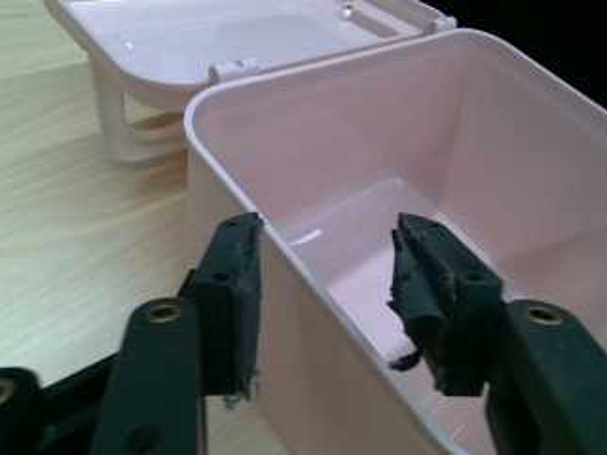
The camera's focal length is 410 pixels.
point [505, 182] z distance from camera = 0.28 meters
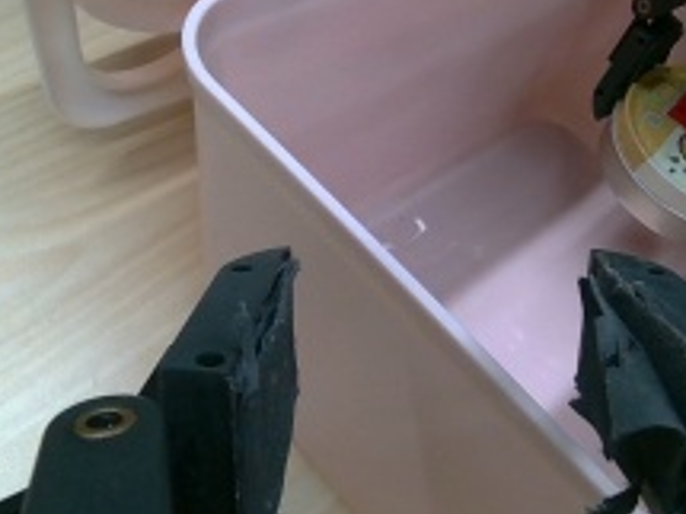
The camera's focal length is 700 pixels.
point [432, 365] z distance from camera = 0.13 meters
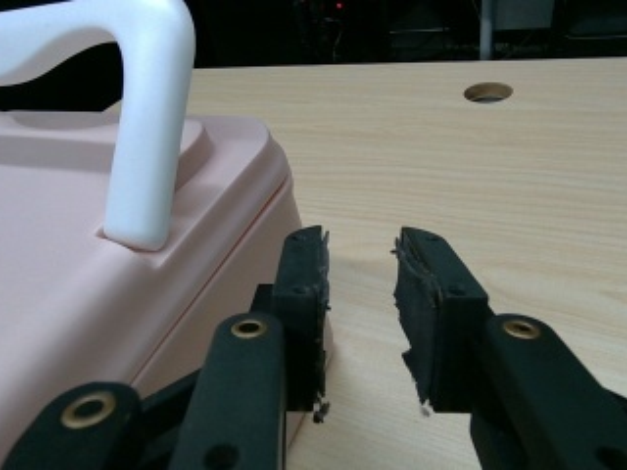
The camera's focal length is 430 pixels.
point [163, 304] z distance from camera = 0.13 meters
